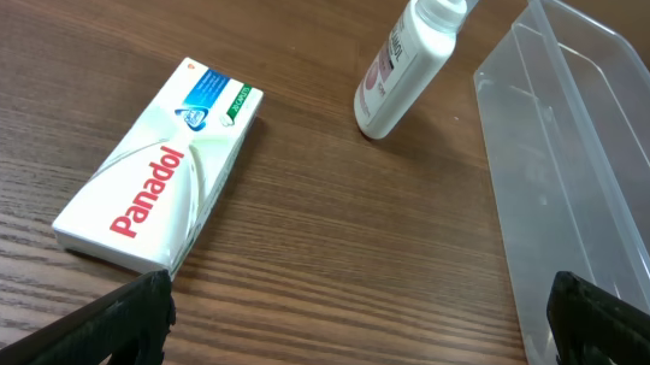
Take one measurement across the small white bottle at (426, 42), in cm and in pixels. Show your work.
Physical size ≈ 3.9 cm
Opposite edges: (396, 24), (449, 56)
Size in pixels = √((449 - 396)² + (56 - 24)²) = 62 px
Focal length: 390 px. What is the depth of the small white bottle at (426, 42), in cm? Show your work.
Distance = focal length × physical size / size in pixels = 390 × 3.9 / 62 = 24.5 cm
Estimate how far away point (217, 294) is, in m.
0.20
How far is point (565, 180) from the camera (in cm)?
25.7
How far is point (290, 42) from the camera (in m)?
0.32
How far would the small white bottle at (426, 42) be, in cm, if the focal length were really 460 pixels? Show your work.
Distance = focal length × physical size / size in pixels = 460 × 3.9 / 62 = 28.9 cm
